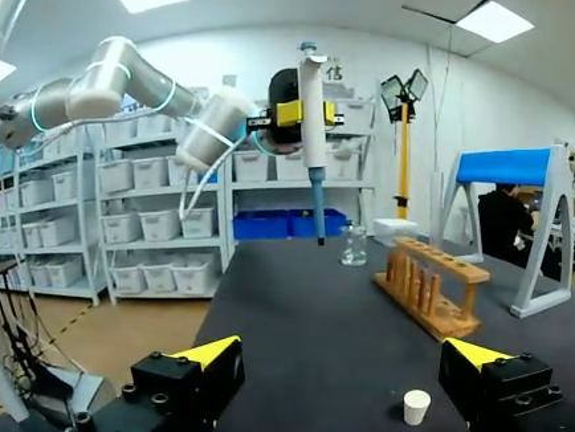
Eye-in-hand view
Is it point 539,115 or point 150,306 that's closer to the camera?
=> Point 150,306.
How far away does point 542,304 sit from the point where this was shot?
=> Approx. 0.29 m.
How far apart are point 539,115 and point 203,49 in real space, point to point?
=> Approx. 4.40 m.
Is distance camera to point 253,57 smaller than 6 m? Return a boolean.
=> True
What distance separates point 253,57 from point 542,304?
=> Approx. 2.85 m.
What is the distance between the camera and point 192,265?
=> Approx. 2.18 m.
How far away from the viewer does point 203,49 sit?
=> Approx. 2.41 m.
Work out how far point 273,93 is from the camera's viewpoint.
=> Approx. 0.38 m.
